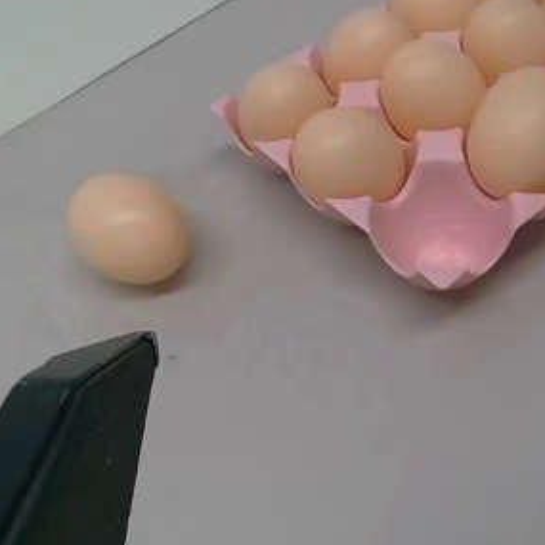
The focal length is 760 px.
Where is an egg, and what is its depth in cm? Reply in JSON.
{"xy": [127, 222], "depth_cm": 26.9}
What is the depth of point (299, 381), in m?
0.245
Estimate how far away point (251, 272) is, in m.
0.278
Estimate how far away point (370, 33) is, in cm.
30.3
